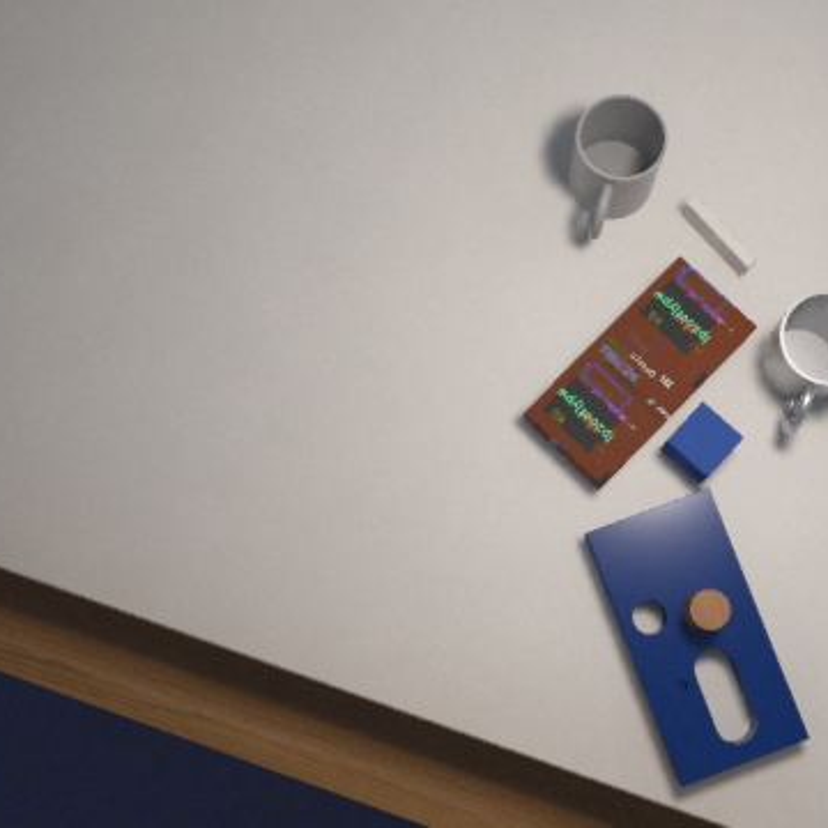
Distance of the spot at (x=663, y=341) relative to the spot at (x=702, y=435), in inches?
3.5
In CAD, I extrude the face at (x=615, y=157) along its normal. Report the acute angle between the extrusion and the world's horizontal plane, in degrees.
90
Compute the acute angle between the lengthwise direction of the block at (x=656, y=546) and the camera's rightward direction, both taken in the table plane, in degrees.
71
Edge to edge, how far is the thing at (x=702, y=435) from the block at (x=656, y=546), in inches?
0.3
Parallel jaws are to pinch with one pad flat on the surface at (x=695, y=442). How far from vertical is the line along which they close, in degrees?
1
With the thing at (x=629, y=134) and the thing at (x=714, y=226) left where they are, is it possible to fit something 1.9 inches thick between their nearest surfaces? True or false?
false
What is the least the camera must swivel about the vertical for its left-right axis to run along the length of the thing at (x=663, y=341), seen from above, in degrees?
45
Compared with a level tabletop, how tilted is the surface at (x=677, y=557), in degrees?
0
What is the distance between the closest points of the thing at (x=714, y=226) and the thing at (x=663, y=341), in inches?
1.3
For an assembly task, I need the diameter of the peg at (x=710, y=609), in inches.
1.2
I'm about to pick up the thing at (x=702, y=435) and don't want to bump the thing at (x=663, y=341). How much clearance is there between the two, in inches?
0.4
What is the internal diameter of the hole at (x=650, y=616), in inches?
1.1
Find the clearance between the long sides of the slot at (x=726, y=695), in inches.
1.3
